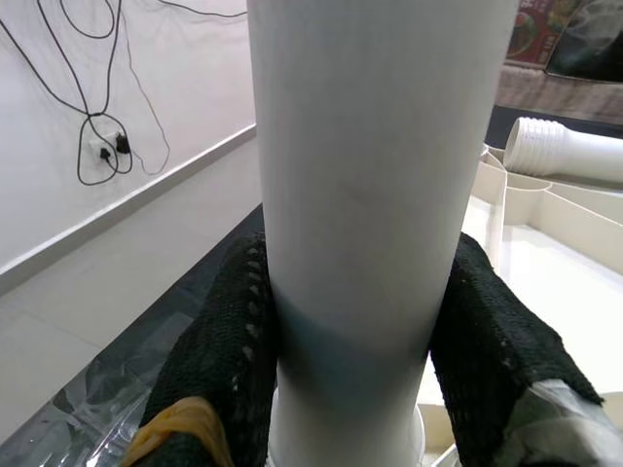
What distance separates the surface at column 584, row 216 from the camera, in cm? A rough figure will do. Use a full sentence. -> The distance from the camera to the surface at column 584, row 216 comes out to 32 cm.
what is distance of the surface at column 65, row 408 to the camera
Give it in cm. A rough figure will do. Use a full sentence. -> The distance between the lens and the surface at column 65, row 408 is 22 cm.
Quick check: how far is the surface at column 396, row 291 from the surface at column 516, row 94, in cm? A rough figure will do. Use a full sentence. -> Taking depth into account, the surface at column 396, row 291 and the surface at column 516, row 94 are 101 cm apart.
